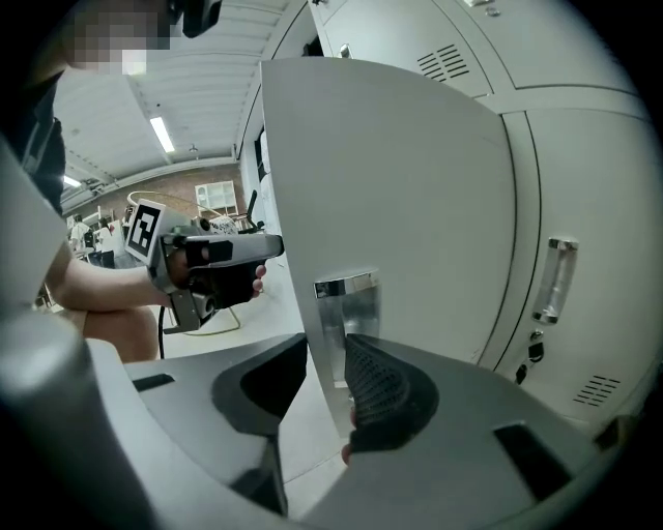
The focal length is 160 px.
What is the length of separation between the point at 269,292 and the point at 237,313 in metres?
0.252

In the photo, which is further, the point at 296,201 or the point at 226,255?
the point at 226,255

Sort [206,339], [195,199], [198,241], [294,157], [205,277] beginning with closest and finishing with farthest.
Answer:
[294,157]
[198,241]
[205,277]
[206,339]
[195,199]

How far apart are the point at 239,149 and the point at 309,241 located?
508.8cm

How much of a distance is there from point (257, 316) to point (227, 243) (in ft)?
2.130

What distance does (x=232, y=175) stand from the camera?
3647mm

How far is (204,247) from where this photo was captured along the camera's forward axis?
0.454 feet

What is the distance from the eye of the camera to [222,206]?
362.2 centimetres

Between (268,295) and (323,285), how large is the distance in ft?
2.951

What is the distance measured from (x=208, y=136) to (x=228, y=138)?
1.751ft

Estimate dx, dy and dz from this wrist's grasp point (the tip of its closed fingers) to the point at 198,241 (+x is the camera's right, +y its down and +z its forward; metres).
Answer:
(-0.132, -0.073, 0.028)

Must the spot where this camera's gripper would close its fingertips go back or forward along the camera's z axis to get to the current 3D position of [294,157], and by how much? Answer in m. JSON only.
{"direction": "back", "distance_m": 0.022}

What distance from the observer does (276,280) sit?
1.169 meters

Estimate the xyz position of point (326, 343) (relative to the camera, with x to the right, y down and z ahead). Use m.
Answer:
(-0.003, 0.061, 0.108)

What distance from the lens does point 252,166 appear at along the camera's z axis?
10.657 feet

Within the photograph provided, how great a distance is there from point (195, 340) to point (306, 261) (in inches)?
30.67

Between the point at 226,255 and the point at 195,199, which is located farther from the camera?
the point at 195,199

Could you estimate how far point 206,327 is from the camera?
596mm

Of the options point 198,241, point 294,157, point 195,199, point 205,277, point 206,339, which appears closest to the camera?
point 294,157

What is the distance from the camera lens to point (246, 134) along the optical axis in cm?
276.6

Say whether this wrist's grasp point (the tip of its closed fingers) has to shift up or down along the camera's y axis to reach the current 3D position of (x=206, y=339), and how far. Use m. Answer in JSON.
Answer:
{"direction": "down", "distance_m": 0.279}

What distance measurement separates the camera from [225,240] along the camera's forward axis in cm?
14.0

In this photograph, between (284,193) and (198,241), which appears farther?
(198,241)

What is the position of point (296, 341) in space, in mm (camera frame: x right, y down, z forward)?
(-23, 54, 97)

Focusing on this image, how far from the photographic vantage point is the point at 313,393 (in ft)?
0.990

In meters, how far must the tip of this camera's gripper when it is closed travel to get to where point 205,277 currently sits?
0.161

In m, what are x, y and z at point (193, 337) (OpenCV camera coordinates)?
(-0.611, 0.345, 0.517)
